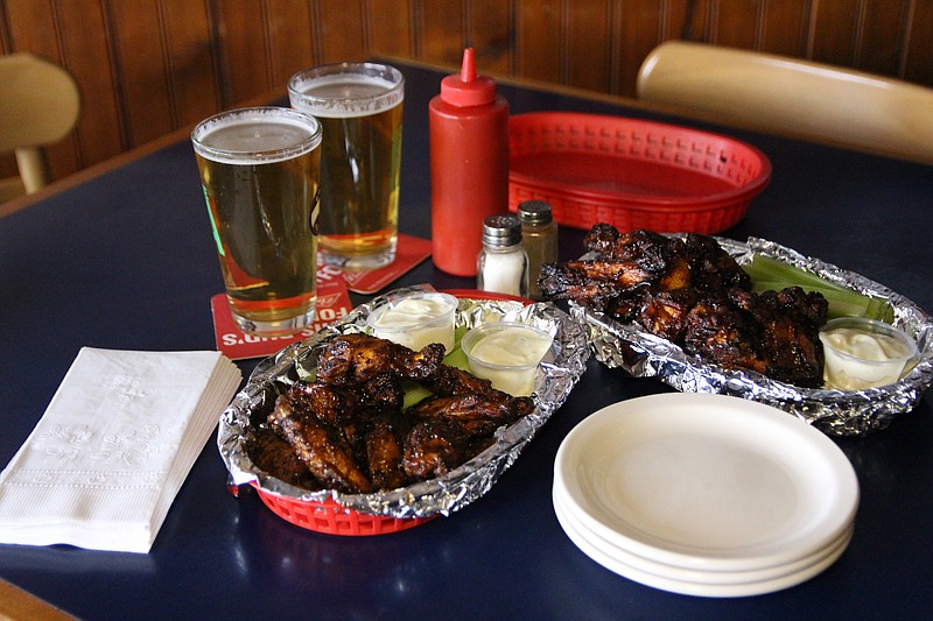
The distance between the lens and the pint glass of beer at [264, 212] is 1046 millimeters.
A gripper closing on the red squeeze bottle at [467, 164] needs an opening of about 55 millimeters.
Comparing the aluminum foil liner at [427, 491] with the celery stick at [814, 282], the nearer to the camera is the aluminum foil liner.
